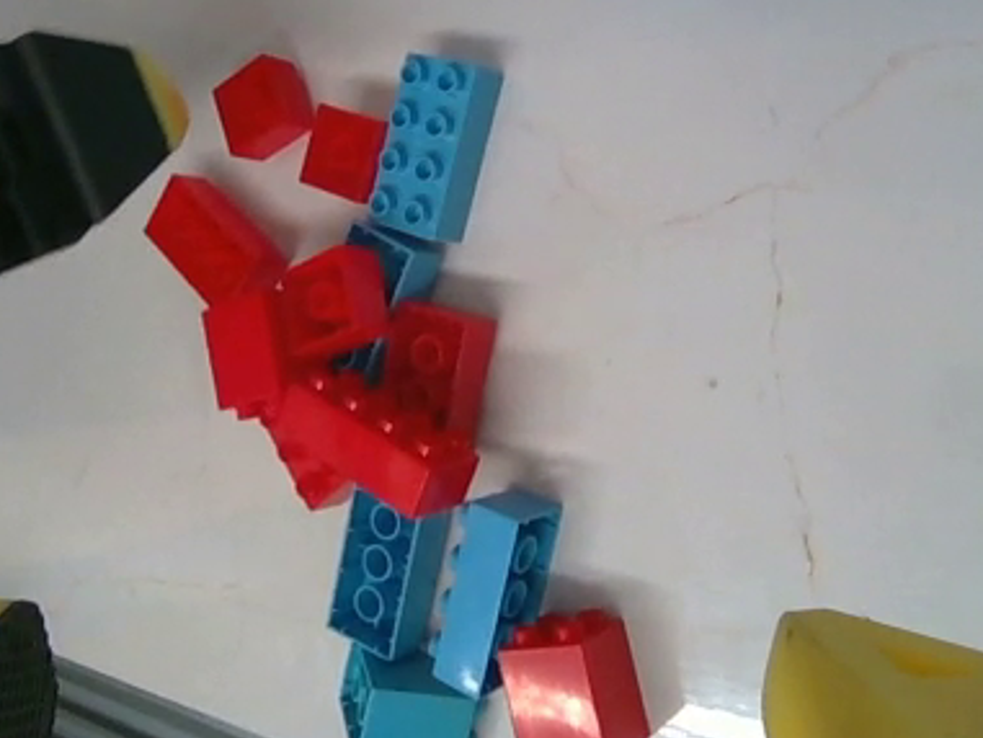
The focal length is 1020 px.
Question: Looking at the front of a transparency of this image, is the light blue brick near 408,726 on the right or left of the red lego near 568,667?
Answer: Left.

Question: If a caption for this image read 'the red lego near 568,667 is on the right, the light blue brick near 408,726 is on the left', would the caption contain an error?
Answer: No.

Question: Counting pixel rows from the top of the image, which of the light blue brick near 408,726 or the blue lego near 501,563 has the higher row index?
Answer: The light blue brick.

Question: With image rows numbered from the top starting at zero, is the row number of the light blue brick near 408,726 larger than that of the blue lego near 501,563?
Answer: Yes.

